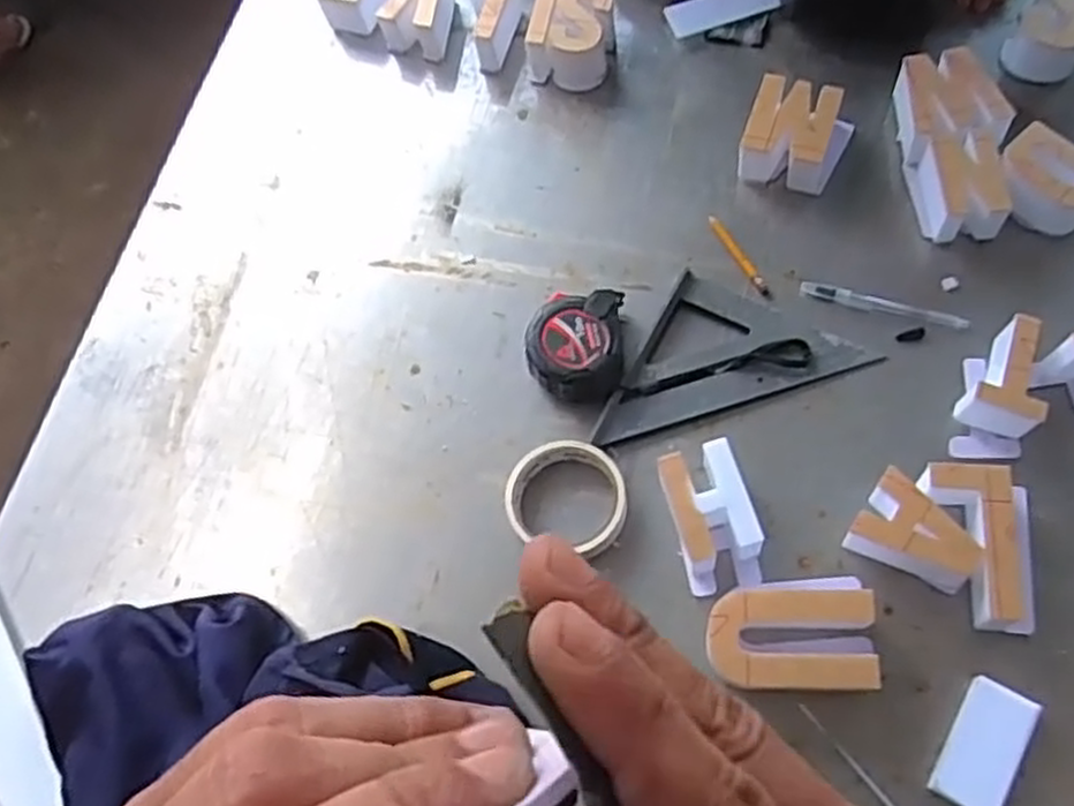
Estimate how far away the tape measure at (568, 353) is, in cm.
71.6
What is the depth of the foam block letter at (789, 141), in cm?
78.1
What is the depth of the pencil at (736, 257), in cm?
75.7
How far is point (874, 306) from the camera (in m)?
0.729
